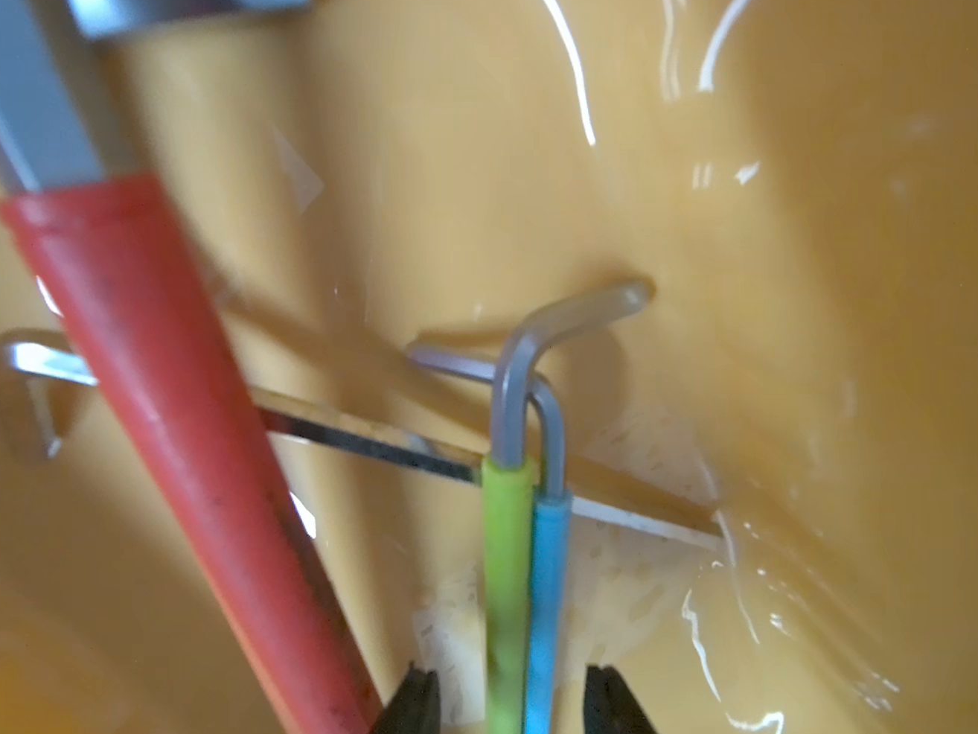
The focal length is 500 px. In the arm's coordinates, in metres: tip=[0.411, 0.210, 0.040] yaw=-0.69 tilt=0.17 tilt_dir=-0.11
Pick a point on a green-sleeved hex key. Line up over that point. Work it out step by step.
Green-sleeved hex key: pixel (506, 621)
Where the gripper would land: (513, 665)
Gap right in the picture ≈ -0.001 m
Gap up in the picture ≈ 0.012 m
Picture right, in the arm's axes = (cos(yaw), sin(yaw)) = (cos(-0.69), sin(-0.69)) = (0.771, -0.637)
Picture up, in the arm's axes = (-sin(yaw), cos(yaw)) = (0.637, 0.771)
Move = gap right × picture right + gap up × picture up = -0.001 × (0.771, -0.637) + 0.012 × (0.637, 0.771) = (0.007, 0.010) m
Goal = tip + move = (0.411, 0.210) + (0.007, 0.010) = (0.418, 0.220) m
Length of the move = √(0.007² + 0.010²) = 0.012 m
Already lined up (within 0.02 m)? 0.012 < 0.02, so yes
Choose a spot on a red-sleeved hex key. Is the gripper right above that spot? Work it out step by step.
Red-sleeved hex key: pixel (180, 446)
Where the gripper would land: (513, 665)
Gap right in the picture ≈ -0.042 m
Gap up in the picture ≈ 0.056 m
Picture right, in the arm's axes = (cos(yaw), sin(yaw)) = (cos(-0.69), sin(-0.69)) = (0.771, -0.637)
Picture up, in the arm's axes = (-sin(yaw), cos(yaw)) = (0.637, 0.771)
Move = gap right × picture right + gap up × picture up = -0.042 × (0.771, -0.637) + 0.056 × (0.637, 0.771) = (0.003, 0.070) m
Goal = tip + move = (0.411, 0.210) + (0.003, 0.070) = (0.414, 0.280) m
Length of the move = √(0.003² + 0.070²) = 0.070 m
Lined up (within 0.02 m)? 0.070 ≥ 0.02, so no
